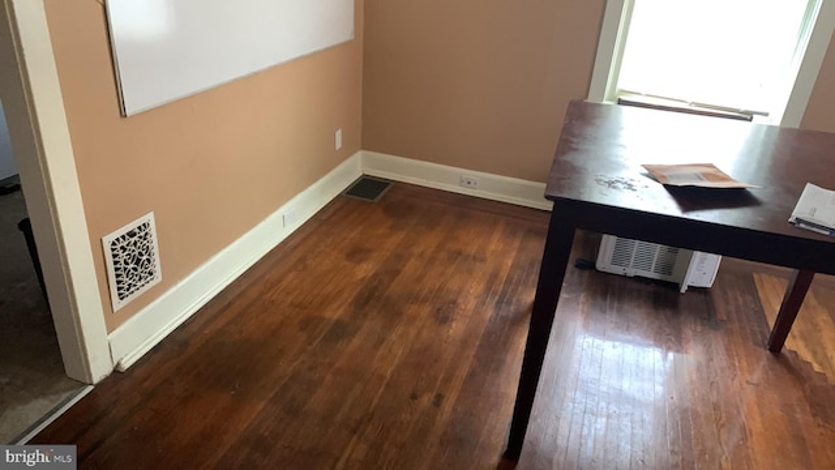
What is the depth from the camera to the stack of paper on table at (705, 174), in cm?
162.8
